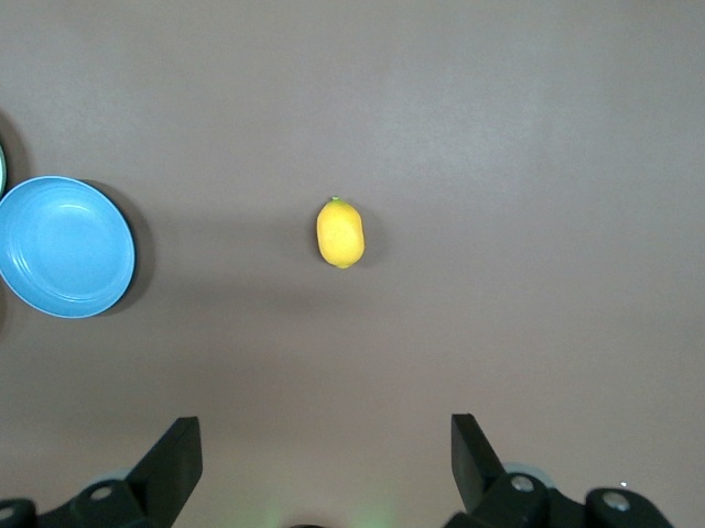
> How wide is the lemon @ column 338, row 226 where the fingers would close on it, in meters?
That'd be about 0.056m.
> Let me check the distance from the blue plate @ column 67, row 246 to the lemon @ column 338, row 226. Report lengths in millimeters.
It comes to 391mm.
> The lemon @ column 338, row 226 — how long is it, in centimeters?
It's 8.7cm long.
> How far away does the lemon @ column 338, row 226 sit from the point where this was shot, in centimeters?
Maybe 52.4cm.
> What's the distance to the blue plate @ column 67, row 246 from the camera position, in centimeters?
Roughly 59.4cm.
